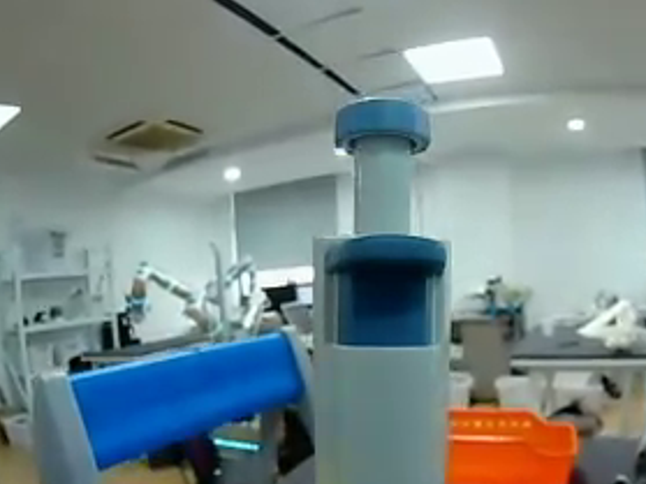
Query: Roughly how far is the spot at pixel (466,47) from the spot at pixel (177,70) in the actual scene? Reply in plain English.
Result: The 3D distance between the spot at pixel (466,47) and the spot at pixel (177,70) comes to 1.90 m.
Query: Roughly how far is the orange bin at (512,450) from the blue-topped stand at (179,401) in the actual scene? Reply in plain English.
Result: The 3D distance between the orange bin at (512,450) and the blue-topped stand at (179,401) comes to 0.48 m.
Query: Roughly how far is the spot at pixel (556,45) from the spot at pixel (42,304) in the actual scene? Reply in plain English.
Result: The 3D distance between the spot at pixel (556,45) and the spot at pixel (42,304) comes to 4.91 m.
